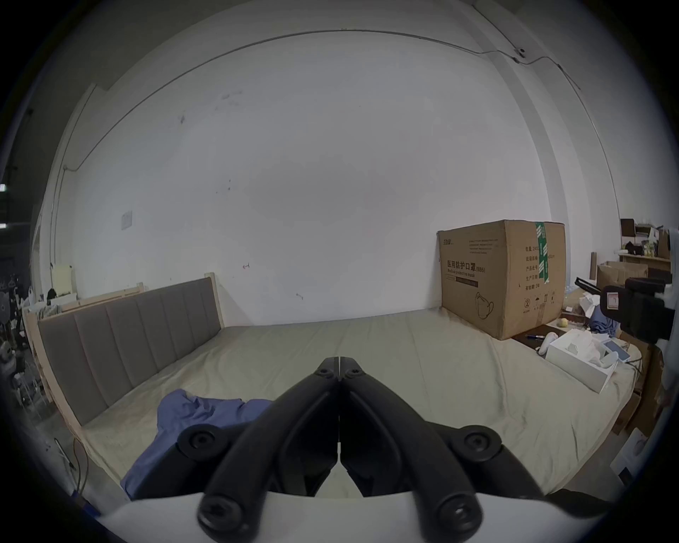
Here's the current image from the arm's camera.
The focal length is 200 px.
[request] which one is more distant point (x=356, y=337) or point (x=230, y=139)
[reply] point (x=230, y=139)
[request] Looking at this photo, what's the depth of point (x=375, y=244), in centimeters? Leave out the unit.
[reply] 120.2
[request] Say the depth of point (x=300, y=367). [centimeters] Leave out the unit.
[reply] 69.1
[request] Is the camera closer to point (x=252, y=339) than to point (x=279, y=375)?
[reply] No.
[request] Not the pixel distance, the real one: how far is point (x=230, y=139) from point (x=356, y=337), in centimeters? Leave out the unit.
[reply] 155.7
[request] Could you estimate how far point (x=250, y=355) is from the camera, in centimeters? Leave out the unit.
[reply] 78.9
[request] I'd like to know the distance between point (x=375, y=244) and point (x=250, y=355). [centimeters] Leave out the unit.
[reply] 91.3
